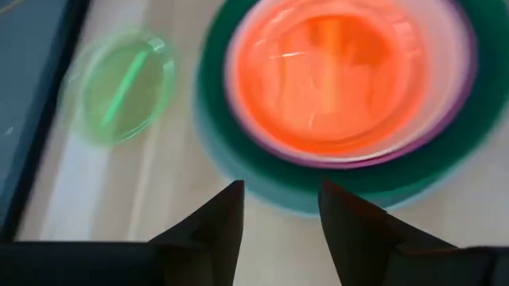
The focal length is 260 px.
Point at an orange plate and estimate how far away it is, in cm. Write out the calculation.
Position in the image: (328, 72)
Edges: (227, 77), (426, 77)
Size in pixels = 426 - 227 = 199 px
True size ~ 15.5 cm
Depth = focal length * true size / size in pixels = 260 * 15.5 / 199 = 20.3 cm
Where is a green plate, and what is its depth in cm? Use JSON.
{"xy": [386, 183], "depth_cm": 17.3}
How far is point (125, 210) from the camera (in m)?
0.26
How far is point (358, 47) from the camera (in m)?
0.22
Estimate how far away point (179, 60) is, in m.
0.29
